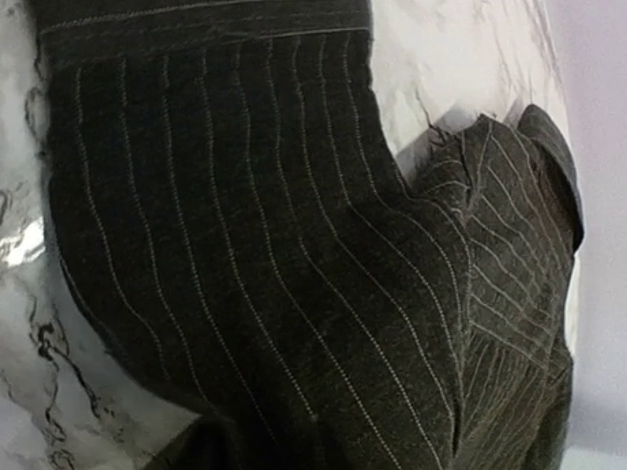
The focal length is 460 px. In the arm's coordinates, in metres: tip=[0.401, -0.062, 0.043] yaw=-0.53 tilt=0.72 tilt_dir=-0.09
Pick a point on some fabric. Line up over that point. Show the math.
Fabric: at (355, 324)
Spot straight below the gripper: (200, 394)
Gap right in the picture ≈ 0.038 m
Gap up in the picture ≈ 0.016 m
Picture right, in the arm's axes = (cos(yaw), sin(yaw)) = (cos(-0.53), sin(-0.53)) = (0.863, -0.506)
Picture up, in the arm's axes = (-sin(yaw), cos(yaw)) = (0.506, 0.863)
Move = gap right × picture right + gap up × picture up = 0.038 × (0.863, -0.506) + 0.016 × (0.506, 0.863) = (0.041, -0.005) m
Target = tip + move = (0.401, -0.062) + (0.041, -0.005) = (0.442, -0.067) m
Distance to move = √(0.041² + (-0.005)²) = 0.041 m
Lined up already (within 0.02 m)? 0.041 ≥ 0.02, so no
